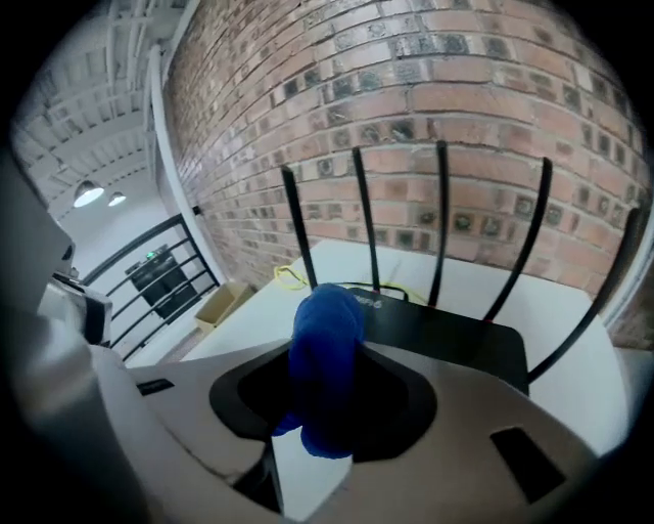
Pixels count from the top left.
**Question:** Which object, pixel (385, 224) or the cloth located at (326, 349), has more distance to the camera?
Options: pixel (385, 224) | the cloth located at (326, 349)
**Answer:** pixel (385, 224)

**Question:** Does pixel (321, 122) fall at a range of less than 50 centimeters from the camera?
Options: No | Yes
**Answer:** Yes

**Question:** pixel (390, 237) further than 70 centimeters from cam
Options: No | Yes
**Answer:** No

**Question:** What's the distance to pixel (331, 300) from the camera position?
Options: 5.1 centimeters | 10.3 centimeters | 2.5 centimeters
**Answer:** 10.3 centimeters

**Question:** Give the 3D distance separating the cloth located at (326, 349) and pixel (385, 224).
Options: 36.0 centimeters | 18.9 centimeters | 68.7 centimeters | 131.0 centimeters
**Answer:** 36.0 centimeters

